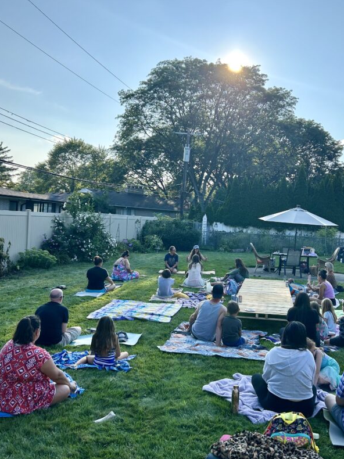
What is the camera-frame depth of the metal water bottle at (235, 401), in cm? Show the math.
Edge pixels: (235, 385), (234, 413)
Actual size across the line of sight ≈ 32.9 cm
Size in pixels = √((235 - 234)² + (413 - 385)²) = 28 px
Focal length ≈ 400 px
Depth = focal length · actual size / size in pixels = 400 · 32.9 / 28 = 470.0 cm
